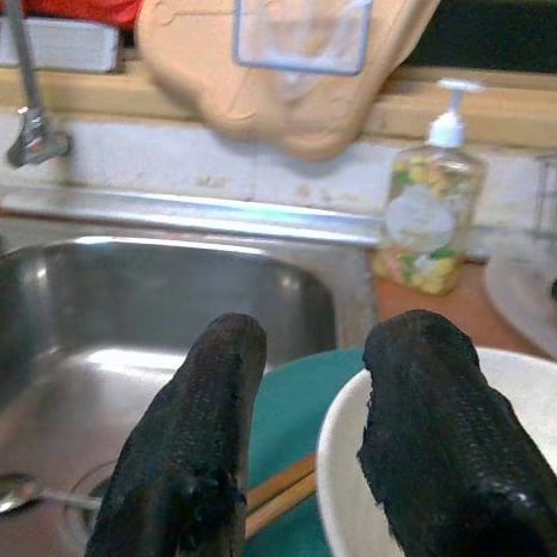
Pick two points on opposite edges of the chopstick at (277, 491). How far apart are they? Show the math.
True span ≈ 1.2 cm
Edges: (269, 479), (289, 509)
Span in the image = √((289 - 269)² + (509 - 479)²) = 36 px
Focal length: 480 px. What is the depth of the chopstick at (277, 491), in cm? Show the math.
Depth = focal length · true span / span in the image = 480 · 1.2 / 36 = 16.0 cm
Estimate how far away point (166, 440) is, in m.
0.06
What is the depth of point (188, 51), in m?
0.51
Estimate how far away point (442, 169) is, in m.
0.41
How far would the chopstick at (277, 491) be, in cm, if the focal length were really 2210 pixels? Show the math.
Depth = focal length · true span / span in the image = 2210 · 1.2 / 36 = 73.7 cm
